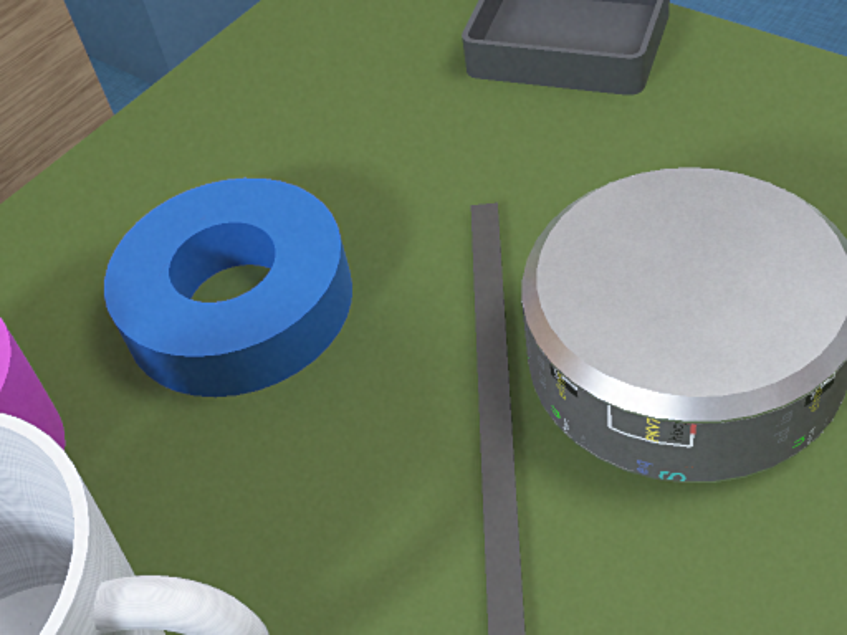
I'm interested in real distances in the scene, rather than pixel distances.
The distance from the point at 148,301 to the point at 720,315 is 6in.
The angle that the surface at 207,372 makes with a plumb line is 0 deg.
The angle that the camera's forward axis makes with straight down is 41 deg.
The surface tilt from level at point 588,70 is 90 deg.
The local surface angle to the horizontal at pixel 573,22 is 0 deg.
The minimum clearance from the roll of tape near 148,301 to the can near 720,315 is 2in.
